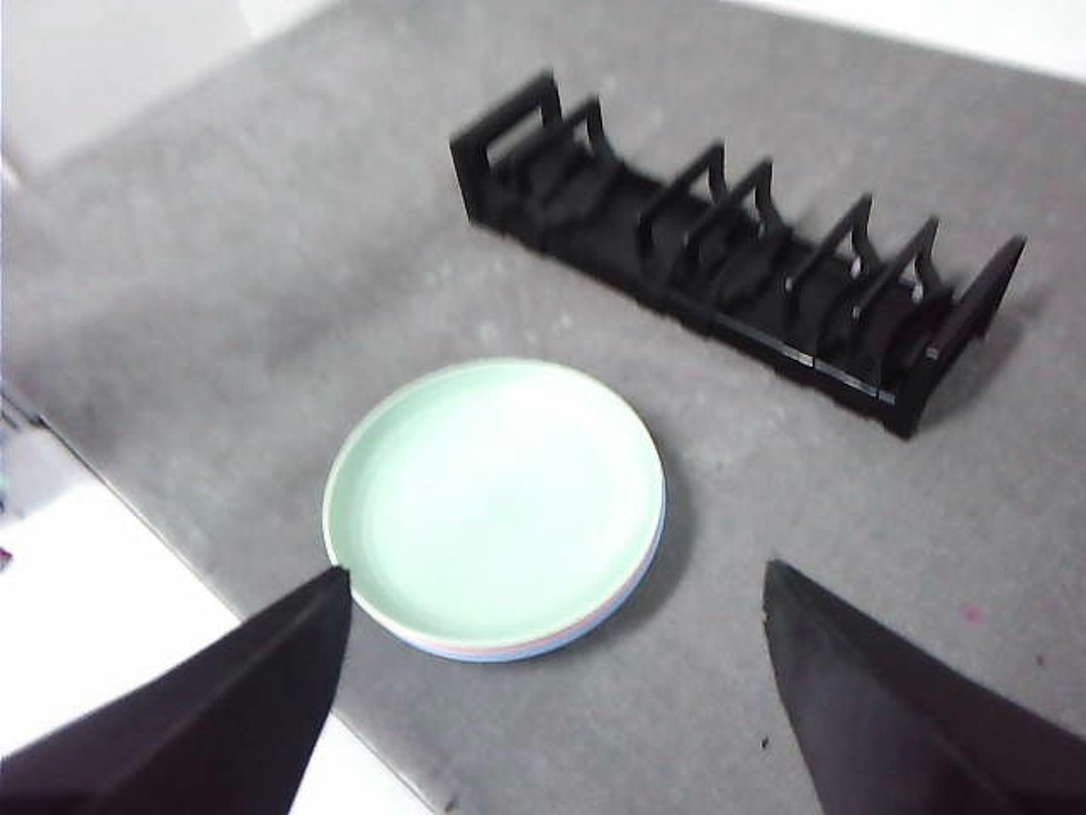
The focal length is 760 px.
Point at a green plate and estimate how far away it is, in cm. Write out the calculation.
Position in the image: (496, 493)
Edge pixels: (330, 551), (658, 459)
Apparent size = √((658 - 330)² + (551 - 459)²) = 341 px
True size ≈ 20.5 cm
Distance = focal length × true size / apparent size = 760 × 20.5 / 341 = 45.7 cm
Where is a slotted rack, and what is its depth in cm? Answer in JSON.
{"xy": [866, 326], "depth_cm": 46.9}
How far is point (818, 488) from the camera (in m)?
0.472
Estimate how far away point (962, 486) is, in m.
0.460
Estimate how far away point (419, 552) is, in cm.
46.9
